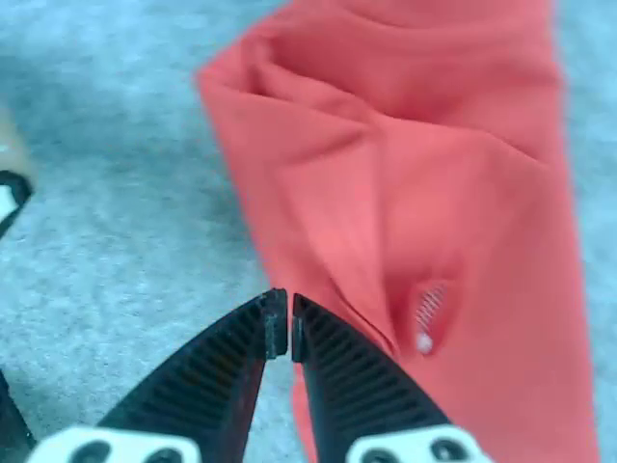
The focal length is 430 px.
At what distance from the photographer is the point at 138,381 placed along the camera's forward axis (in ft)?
0.714

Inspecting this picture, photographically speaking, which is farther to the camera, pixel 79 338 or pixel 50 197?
pixel 79 338

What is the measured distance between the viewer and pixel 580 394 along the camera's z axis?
0.703ft

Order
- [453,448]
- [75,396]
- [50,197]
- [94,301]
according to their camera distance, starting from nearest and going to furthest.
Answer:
[453,448]
[50,197]
[94,301]
[75,396]

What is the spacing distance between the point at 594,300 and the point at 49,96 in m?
0.245

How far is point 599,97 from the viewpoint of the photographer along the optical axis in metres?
0.167

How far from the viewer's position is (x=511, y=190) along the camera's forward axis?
6.79 inches

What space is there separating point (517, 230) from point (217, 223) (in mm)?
126

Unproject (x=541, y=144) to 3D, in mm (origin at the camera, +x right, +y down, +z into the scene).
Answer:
(88, -34, 171)

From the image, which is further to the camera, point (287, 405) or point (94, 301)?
point (287, 405)

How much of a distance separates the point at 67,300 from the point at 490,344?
0.638 ft

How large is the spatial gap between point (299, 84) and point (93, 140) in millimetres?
84

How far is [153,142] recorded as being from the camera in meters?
0.170

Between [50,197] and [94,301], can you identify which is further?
[94,301]

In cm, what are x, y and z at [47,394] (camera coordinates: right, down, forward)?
(-13.7, 8.2, 22.0)

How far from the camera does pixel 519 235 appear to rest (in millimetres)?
184

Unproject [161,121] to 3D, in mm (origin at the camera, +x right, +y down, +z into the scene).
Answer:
(-60, -43, 167)

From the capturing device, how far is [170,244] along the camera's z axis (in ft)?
0.615

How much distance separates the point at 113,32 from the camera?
0.507ft

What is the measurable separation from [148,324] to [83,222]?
0.055m

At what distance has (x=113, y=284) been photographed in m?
0.195

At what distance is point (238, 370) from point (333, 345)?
2.4 centimetres

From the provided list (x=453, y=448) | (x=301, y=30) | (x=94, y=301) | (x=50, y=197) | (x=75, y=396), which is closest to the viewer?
(x=453, y=448)
